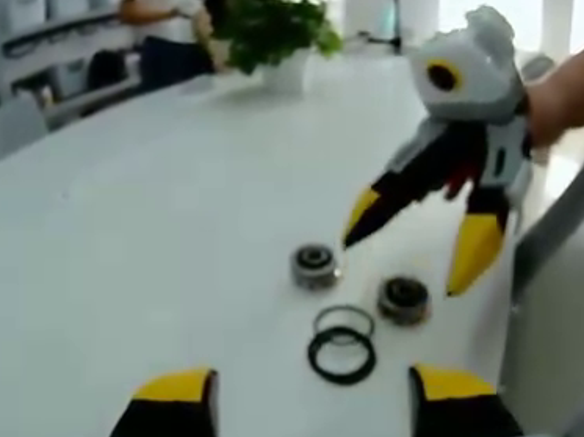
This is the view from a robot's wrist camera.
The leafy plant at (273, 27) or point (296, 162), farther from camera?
Probably the leafy plant at (273, 27).
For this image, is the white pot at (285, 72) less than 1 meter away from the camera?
yep
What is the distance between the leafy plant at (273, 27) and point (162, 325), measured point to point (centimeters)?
About 76.7 centimeters apart.
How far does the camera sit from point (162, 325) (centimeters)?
I'd estimate 25.0 centimeters.
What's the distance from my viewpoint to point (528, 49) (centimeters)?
Maybe 347.6 centimeters.
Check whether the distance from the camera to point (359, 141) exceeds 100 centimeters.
nope
